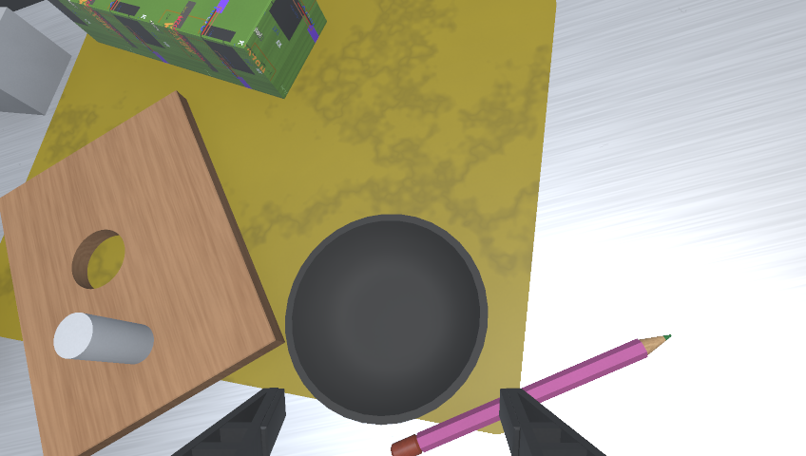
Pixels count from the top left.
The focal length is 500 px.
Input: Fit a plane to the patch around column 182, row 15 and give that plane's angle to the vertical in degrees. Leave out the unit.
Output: 90
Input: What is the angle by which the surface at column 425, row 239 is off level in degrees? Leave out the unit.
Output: 58
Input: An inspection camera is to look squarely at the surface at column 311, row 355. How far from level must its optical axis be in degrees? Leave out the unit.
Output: 32
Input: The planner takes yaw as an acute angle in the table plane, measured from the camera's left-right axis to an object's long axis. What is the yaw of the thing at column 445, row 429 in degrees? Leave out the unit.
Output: 22
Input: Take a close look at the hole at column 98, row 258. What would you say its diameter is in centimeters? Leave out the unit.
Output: 3
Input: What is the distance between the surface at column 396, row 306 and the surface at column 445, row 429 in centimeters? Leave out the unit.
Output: 5
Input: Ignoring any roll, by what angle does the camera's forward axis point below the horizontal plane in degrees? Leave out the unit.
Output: 67
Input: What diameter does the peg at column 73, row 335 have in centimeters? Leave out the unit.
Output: 2
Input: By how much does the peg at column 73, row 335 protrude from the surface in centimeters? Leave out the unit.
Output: 3
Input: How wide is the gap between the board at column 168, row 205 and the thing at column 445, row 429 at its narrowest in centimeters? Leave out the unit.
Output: 7
